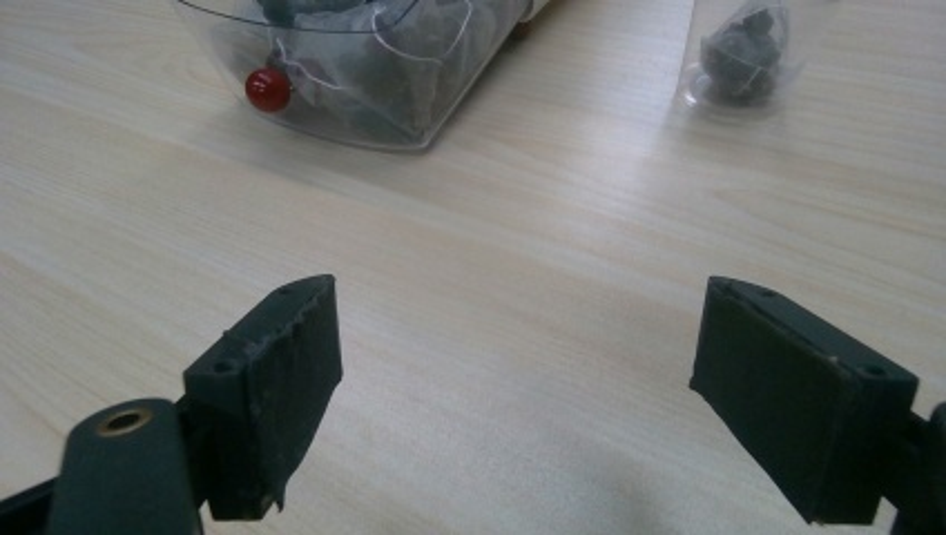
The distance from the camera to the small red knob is 8 inches.
